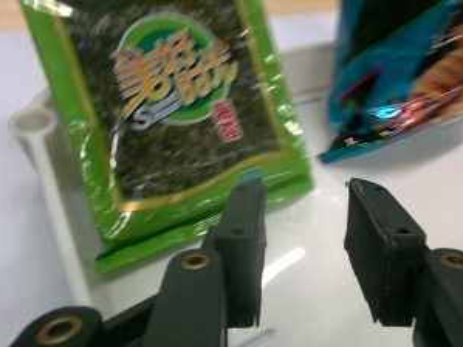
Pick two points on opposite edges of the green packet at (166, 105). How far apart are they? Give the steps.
True size ≈ 10.3 cm
Edges: (68, 134), (281, 73)
Size in pixels = √((281 - 68)² + (134 - 73)²) = 222 px
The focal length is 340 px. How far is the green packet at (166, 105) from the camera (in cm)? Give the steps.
Depth = focal length · true size / size in pixels = 340 · 10.3 / 222 = 15.8 cm
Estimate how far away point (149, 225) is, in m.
0.143
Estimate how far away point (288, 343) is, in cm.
14.4
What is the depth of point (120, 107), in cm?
14.2
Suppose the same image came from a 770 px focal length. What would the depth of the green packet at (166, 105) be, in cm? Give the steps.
Depth = focal length · true size / size in pixels = 770 · 10.3 / 222 = 35.7 cm
